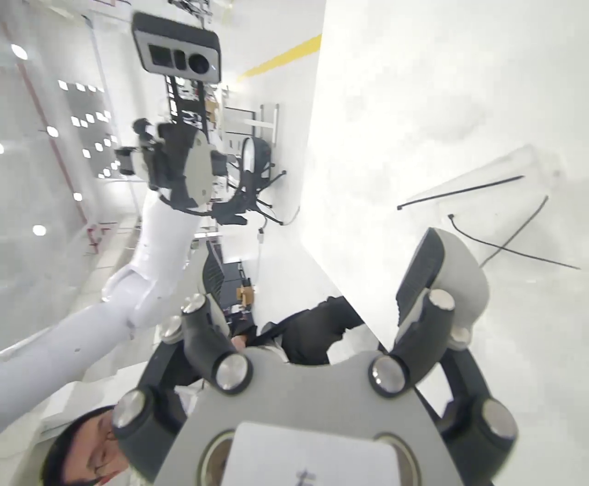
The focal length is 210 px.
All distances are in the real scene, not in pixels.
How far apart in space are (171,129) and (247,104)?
4.19 meters

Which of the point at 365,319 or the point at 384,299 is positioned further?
the point at 365,319

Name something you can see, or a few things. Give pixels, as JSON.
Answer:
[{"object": "zip ties", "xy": [459, 191]}]

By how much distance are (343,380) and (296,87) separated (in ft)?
8.09

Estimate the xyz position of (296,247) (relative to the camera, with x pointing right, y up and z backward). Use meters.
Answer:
(-0.187, -0.232, -2.380)

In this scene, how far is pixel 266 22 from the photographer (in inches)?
100.48

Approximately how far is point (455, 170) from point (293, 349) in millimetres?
915

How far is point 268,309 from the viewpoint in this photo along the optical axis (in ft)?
11.71

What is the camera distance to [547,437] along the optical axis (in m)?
0.15

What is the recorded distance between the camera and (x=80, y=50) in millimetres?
4269

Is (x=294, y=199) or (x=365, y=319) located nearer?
(x=365, y=319)

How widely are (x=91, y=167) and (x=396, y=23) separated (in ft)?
24.04

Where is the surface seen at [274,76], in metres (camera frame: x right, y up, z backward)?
(-0.475, 1.867, -2.534)

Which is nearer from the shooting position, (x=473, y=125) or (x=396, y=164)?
(x=473, y=125)

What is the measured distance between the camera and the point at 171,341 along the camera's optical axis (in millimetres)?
75

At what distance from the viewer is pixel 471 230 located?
0.616 ft

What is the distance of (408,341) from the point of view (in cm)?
6.5

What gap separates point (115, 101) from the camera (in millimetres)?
4756
